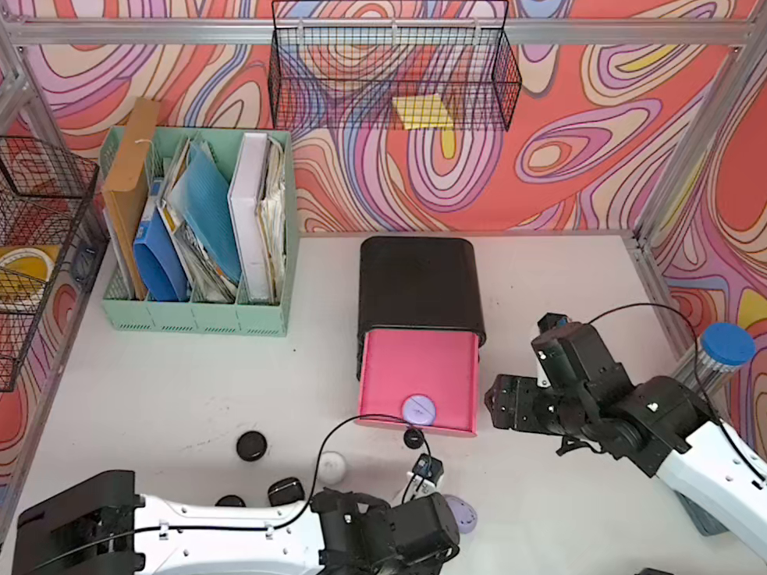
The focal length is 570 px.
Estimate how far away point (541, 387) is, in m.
0.693
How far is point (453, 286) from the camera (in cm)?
93.2
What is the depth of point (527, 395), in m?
0.690
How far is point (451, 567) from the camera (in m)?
0.818
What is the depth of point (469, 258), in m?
0.967
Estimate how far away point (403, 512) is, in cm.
58.9
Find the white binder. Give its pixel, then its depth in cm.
(253, 275), 104.7 cm
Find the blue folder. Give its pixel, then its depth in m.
(161, 270), 0.951 m
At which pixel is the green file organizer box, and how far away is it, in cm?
(218, 257), 99.9 cm
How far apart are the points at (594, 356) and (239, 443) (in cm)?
57.1
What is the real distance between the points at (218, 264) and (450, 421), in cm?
47.5
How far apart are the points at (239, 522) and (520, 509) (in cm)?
52.5
